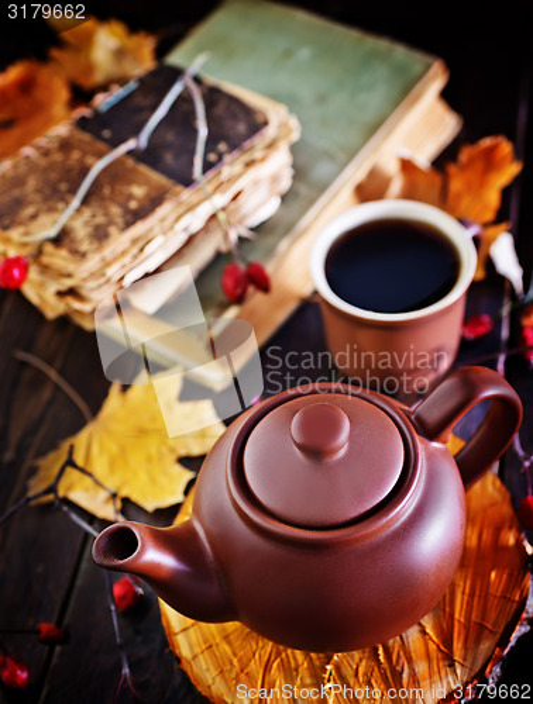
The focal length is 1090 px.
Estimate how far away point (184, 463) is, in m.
0.663
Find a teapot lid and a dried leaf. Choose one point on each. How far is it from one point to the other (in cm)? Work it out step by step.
Teapot lid: at (323, 459), depth ≈ 48.5 cm
Dried leaf: at (133, 449), depth ≈ 66.7 cm
Difference in the image plane ≈ 10.7 cm
Depth difference = 66.7 − 48.5 = 18.2 cm
Straight-line distance = √(difference in the image plane² + depth difference²) = √(10.7² + 18.2²) = 21.1 cm
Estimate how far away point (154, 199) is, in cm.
66.7
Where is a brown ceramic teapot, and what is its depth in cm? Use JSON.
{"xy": [326, 516], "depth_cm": 47.6}
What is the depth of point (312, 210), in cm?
71.3
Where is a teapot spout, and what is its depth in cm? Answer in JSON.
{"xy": [168, 566], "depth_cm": 48.7}
